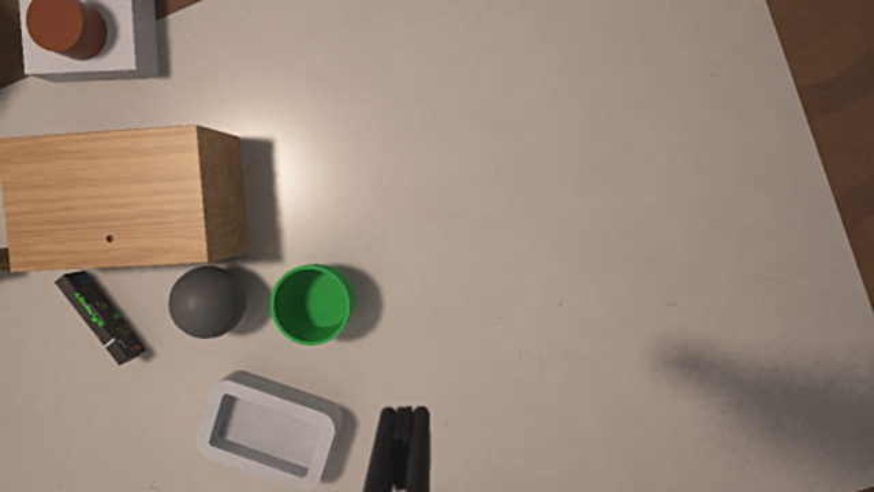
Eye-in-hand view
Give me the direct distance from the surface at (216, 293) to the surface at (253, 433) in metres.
0.10
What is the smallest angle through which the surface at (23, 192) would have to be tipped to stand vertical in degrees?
90
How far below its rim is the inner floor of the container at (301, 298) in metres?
0.03
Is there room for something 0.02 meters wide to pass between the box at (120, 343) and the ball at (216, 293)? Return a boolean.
true
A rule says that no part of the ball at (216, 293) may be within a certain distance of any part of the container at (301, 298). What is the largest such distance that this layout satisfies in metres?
0.02
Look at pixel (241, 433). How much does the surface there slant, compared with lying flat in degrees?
0
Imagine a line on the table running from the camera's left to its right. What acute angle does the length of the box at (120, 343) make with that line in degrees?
53
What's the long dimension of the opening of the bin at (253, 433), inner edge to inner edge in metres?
0.06
